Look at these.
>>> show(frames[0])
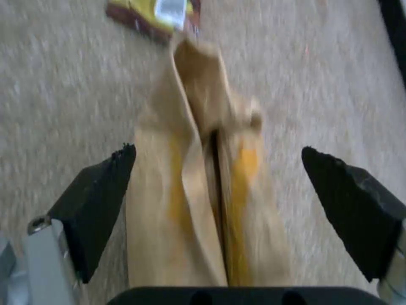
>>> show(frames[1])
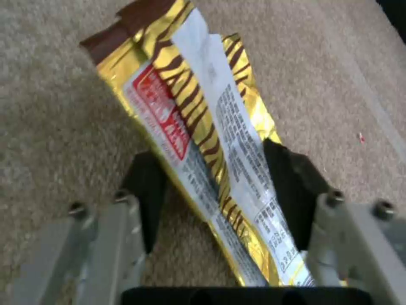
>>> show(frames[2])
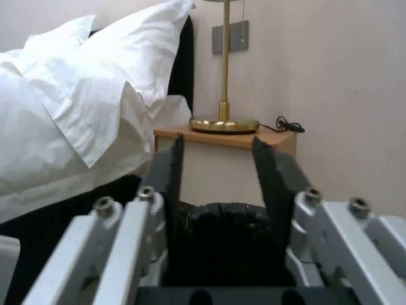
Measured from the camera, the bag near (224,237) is 24 centimetres away.
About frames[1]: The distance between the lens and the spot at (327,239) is 8 centimetres.
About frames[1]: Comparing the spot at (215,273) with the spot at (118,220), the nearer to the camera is the spot at (118,220).
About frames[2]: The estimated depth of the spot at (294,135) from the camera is 69 centimetres.
